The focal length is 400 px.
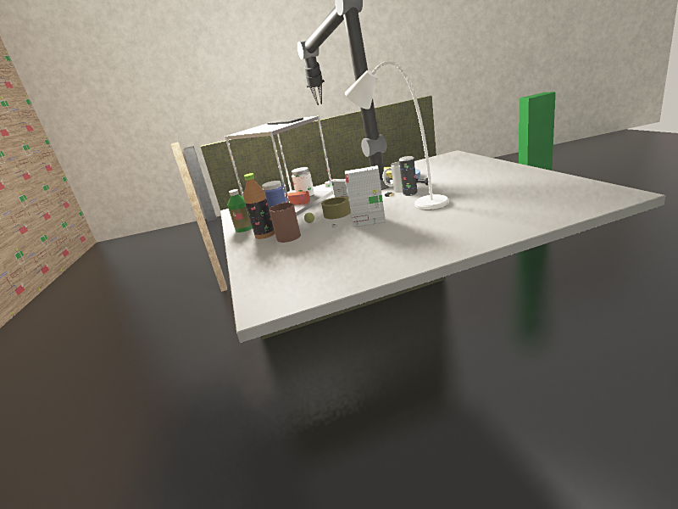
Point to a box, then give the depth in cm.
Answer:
(365, 196), 122.4 cm

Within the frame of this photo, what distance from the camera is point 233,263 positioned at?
1.176 meters

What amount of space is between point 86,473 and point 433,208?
5.679 ft

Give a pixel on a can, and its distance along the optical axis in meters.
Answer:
[408, 176], 1.419 meters

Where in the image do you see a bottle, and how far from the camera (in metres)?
(258, 209), 1.278 metres

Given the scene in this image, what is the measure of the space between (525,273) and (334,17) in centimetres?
178.4

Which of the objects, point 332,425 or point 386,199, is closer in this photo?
point 386,199

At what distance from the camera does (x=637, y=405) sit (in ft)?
4.829

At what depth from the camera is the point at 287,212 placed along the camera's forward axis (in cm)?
122.0

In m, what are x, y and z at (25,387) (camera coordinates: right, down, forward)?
(-1.771, 0.750, 2.263)

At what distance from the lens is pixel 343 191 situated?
1.457 m

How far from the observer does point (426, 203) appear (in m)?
1.298

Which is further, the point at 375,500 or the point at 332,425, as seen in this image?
the point at 332,425

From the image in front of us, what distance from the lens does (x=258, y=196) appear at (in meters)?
1.265

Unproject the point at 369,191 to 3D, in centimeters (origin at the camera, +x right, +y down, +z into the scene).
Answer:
(9.1, -19.2, 121.7)

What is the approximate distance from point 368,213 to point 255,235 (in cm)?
38.2

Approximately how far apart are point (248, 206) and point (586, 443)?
1.396 meters

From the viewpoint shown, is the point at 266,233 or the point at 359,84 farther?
the point at 266,233

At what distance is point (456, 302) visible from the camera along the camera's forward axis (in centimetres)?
226.8

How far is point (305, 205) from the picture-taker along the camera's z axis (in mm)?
1526
